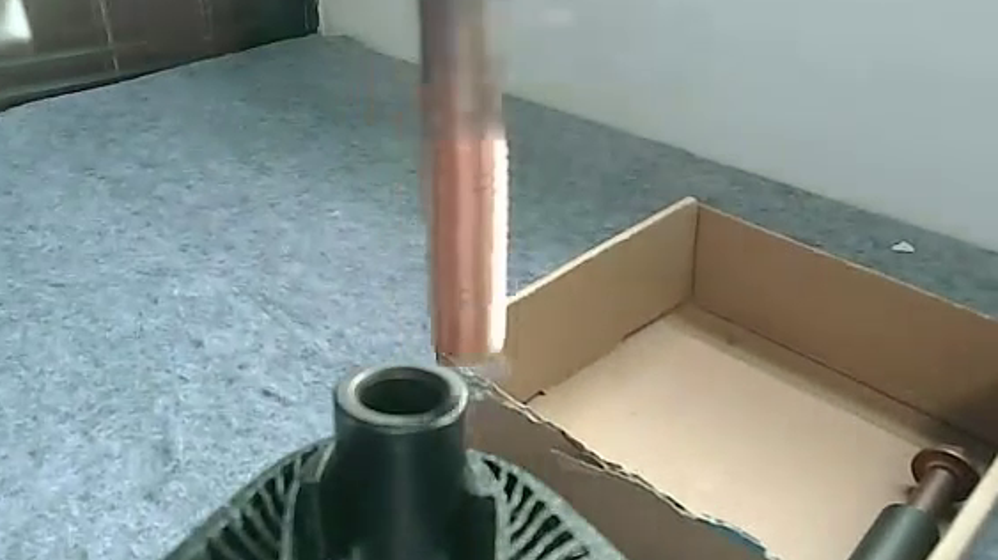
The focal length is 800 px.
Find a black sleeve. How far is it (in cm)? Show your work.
Pixel: (399, 449)
Endpoints: (321, 495), (459, 498)
Apparent size = √((459 - 321)² + (498 - 495)²) = 138 px
True size ≈ 1.9 cm
Distance from the camera = focal length · true size / apparent size = 800 · 1.9 / 138 = 11.0 cm
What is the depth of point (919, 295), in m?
0.30
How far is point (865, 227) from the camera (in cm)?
43.8
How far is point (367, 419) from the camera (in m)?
0.10
